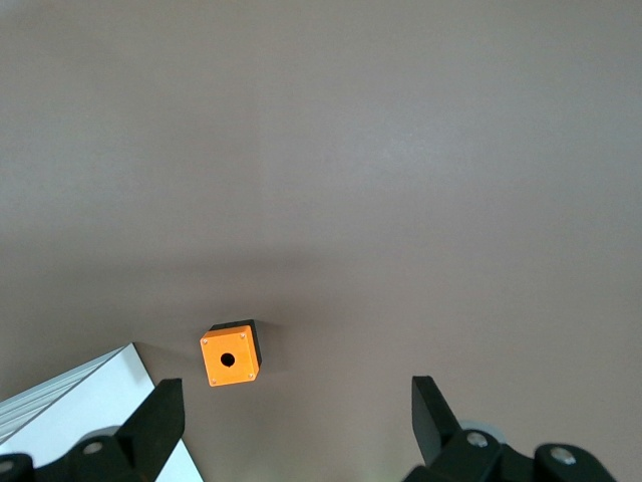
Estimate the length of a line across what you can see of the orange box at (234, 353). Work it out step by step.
Real span ≈ 8.6 cm
Opposite edges: (204, 358), (259, 349)
Span in pixels = √((259 − 204)² + (358 − 349)²) = 56 px
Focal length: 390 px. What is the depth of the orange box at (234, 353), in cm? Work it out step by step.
Distance = focal length × real span / span in pixels = 390 × 8.6 / 56 = 59.9 cm
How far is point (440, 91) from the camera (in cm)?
59.0
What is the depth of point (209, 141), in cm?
61.0
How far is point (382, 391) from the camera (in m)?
0.66
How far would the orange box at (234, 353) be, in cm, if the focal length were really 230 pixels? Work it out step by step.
Distance = focal length × real span / span in pixels = 230 × 8.6 / 56 = 35.3 cm
